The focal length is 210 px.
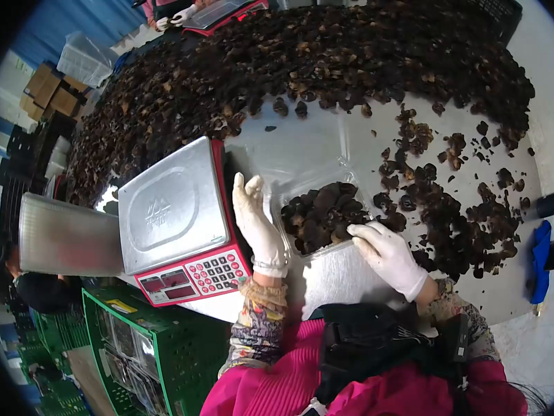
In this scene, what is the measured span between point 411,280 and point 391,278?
0.102ft

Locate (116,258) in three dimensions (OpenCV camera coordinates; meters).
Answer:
(-0.541, 0.164, 0.549)

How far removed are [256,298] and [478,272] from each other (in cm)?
47.2

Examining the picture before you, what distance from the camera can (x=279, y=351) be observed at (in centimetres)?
30.5

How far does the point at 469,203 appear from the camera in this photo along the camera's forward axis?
33.2 centimetres

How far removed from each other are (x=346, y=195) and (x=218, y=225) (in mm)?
230

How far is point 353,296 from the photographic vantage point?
1.208ft

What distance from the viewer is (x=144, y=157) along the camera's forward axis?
52.7cm

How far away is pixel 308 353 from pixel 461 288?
14.40 inches

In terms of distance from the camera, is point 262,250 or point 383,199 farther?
point 383,199

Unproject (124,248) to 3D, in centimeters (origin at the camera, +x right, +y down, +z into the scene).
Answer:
(-35.9, 9.3, 39.6)

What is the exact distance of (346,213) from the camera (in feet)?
1.241

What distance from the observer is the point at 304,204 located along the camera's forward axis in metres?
0.376

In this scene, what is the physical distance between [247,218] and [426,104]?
0.527 m

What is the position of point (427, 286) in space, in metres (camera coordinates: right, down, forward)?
(0.226, 0.118, 0.245)

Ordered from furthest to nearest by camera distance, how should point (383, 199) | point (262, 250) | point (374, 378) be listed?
point (383, 199) → point (262, 250) → point (374, 378)

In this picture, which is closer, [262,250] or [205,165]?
[262,250]

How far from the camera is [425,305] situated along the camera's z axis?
0.780ft

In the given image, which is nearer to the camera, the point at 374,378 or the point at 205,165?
the point at 374,378

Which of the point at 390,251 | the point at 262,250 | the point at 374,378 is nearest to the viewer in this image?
the point at 374,378

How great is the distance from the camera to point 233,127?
493 mm

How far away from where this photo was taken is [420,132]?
386mm

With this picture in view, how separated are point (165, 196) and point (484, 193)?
2.340ft
